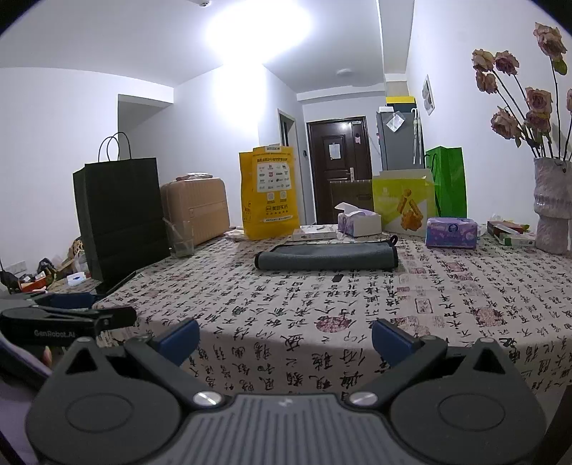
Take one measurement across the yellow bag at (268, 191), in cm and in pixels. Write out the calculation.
Physical span ≈ 18.7 cm
Edge pixels: (241, 194), (295, 190)
Apparent span = √((295 − 241)² + (194 − 190)²) = 54 px
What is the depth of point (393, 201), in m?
0.761
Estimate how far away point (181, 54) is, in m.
2.325
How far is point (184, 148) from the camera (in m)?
3.342
